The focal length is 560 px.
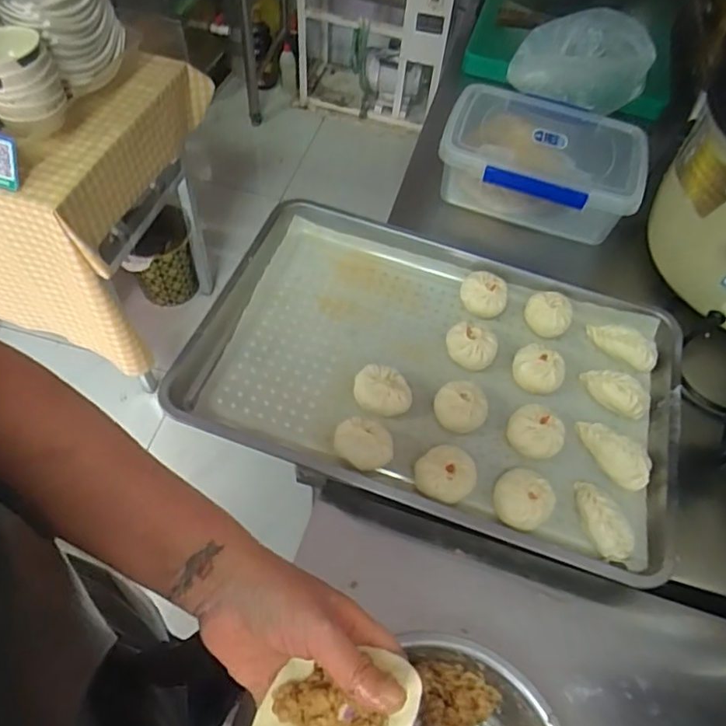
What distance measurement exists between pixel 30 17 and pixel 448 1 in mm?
1416

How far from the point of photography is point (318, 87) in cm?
242.8

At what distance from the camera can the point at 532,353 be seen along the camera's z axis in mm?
721

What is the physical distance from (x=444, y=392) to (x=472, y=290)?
0.562ft

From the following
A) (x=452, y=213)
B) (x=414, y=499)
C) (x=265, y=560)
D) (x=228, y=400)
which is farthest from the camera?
(x=452, y=213)

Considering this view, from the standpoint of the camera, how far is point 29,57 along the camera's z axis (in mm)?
952

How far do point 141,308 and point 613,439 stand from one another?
1480 mm

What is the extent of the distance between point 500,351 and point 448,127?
37.0cm

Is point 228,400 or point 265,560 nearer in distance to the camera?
point 265,560

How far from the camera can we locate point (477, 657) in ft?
1.587

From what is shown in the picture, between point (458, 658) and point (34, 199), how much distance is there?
983 millimetres

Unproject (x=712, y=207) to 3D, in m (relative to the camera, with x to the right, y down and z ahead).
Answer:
(0.439, -0.195, 0.707)

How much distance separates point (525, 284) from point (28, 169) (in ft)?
2.938

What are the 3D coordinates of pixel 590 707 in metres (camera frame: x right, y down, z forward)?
(0.219, 0.331, 0.536)

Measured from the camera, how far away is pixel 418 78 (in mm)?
2157

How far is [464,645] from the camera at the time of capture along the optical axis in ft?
1.599

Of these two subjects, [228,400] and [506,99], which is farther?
[506,99]

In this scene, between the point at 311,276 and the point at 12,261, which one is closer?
the point at 311,276

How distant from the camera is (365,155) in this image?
220.4 centimetres

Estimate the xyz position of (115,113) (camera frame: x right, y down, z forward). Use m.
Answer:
(-0.497, -0.502, 1.137)

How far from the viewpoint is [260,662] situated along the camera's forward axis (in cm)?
34.6

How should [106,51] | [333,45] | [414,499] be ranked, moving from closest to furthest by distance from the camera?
[414,499] < [106,51] < [333,45]

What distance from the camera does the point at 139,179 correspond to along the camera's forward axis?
1.198 metres
